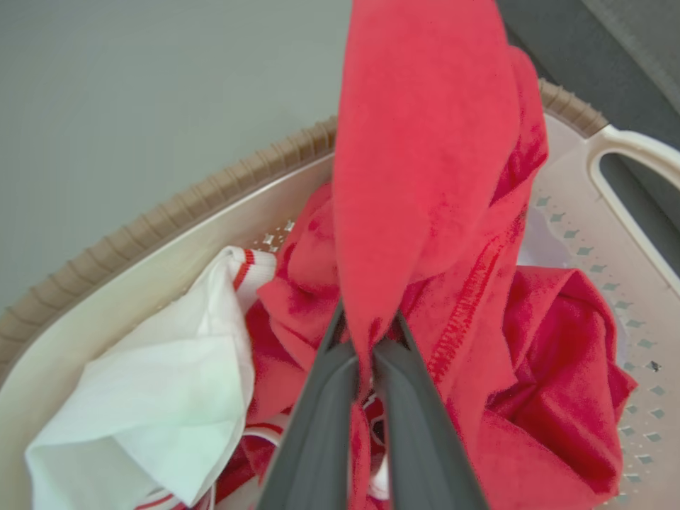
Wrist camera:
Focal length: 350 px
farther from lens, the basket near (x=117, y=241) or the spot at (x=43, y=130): The spot at (x=43, y=130).
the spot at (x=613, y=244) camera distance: 0.173 m.
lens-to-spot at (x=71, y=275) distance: 0.126 m.
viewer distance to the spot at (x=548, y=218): 0.197 m.
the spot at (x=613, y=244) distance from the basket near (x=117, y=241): 0.230 m.
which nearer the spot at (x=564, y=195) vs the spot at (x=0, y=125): The spot at (x=564, y=195).
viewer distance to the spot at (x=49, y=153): 0.292 m.
